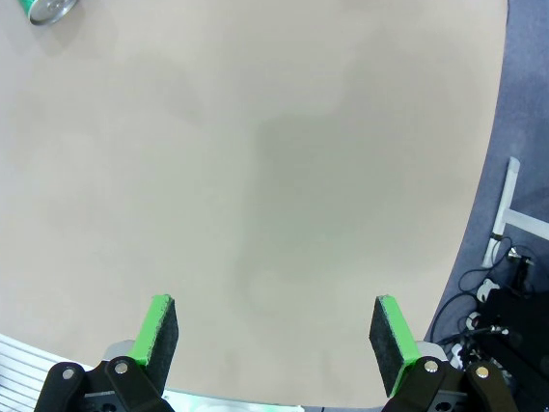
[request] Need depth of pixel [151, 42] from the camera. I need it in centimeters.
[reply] 27.3 cm
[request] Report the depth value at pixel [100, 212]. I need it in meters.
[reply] 0.297 m
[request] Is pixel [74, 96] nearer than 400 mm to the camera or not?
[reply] Yes
